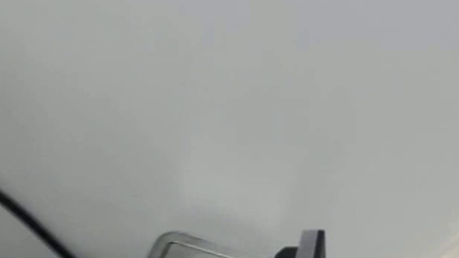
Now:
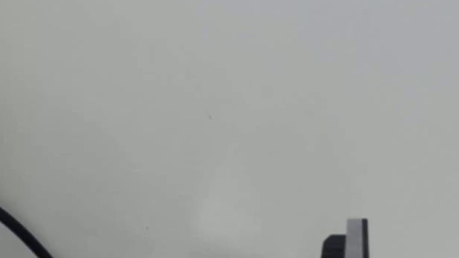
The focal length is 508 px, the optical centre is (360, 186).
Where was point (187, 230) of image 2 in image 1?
[170, 195]
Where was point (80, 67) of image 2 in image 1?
[47, 42]
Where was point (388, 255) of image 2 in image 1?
[366, 207]
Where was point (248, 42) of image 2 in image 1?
[207, 5]
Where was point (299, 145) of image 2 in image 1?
[269, 105]
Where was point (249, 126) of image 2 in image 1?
[218, 89]
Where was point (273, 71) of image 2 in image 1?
[236, 33]
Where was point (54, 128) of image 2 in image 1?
[30, 104]
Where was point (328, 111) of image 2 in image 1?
[294, 69]
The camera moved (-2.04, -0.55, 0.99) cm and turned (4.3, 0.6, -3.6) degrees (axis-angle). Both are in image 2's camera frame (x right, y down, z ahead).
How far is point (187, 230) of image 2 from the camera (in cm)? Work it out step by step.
Same point in image 1: (170, 195)
Lens distortion: small
With the camera's turn undone = (170, 195) rotated by (-4.3, -0.6, 3.6) degrees = (162, 221)
Shift in x = 162 − 187 = -25 px
Pixels from centre = 162 − 360 = -198 px
Depth = (focal length × move right − pixels from centre × move ahead) ÷ shift = (508 × (-2.04) − (-198) × 0.99) ÷ (-25) = (-1036.32 − (-196.02)) ÷ (-25) = -840.3 ÷ (-25) = 33.6 cm
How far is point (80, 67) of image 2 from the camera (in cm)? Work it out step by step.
Same point in image 1: (47, 42)
Lens distortion: small
With the camera's turn undone = (47, 42) rotated by (-4.3, -0.6, 3.6) degrees = (54, 62)
Shift in x = 54 − 80 = -26 px
Pixels from centre = 54 − 360 = -306 px
Depth = (focal length × move right − pixels from centre × move ahead) ÷ shift = (508 × (-2.04) − (-306) × 0.99) ÷ (-26) = (-1036.32 − (-302.94)) ÷ (-26) = -733.38 ÷ (-26) = 28.2 cm
